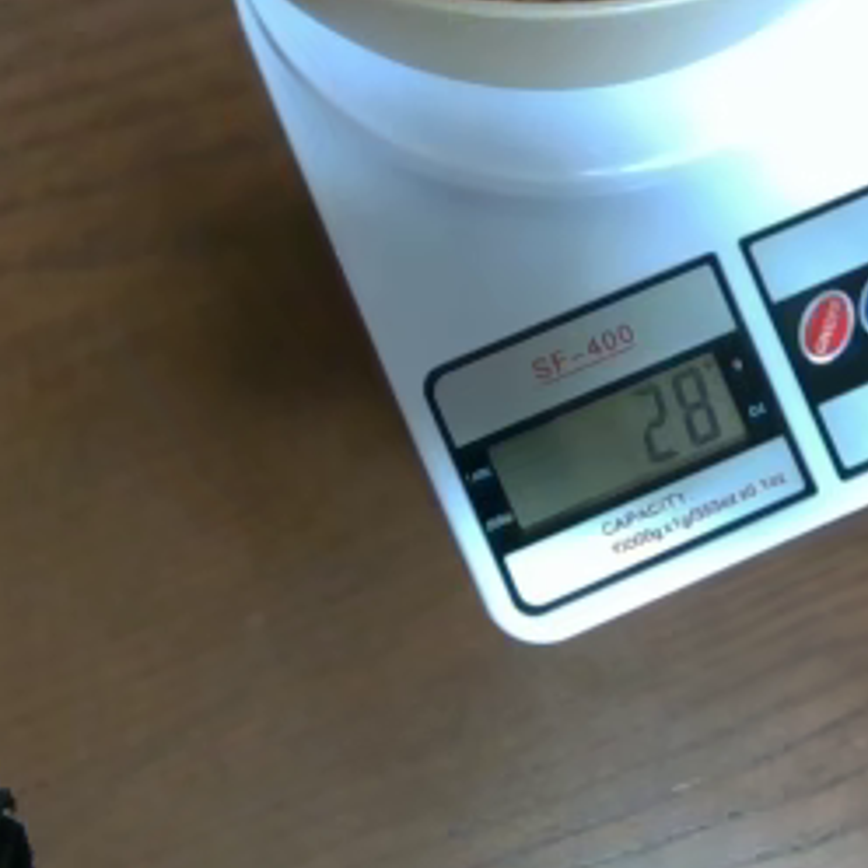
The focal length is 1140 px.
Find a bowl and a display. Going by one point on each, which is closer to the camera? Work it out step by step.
Bowl: pixel (673, 22), depth ≈ 17.3 cm
Display: pixel (666, 421), depth ≈ 24.1 cm
Depths: 17.3 < 24.1
Closer: bowl
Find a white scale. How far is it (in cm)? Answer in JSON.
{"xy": [736, 285], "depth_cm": 24.4}
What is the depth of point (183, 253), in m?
0.263
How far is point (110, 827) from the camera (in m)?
0.244
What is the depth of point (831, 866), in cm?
24.6
